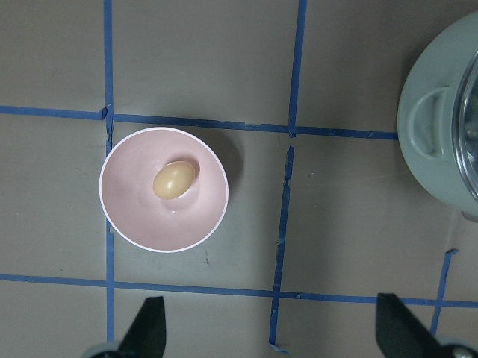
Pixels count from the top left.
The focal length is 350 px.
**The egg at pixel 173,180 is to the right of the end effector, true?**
nope

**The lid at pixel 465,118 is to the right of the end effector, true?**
yep

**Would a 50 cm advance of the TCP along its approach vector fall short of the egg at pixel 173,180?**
nope

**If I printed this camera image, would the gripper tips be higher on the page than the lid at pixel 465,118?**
nope

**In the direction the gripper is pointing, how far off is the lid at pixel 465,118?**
18.1 cm

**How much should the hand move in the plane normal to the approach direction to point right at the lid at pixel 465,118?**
19.9 cm to the right and 9.6 cm up

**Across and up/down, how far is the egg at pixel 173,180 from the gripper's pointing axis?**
9.7 cm to the left and 2.7 cm up

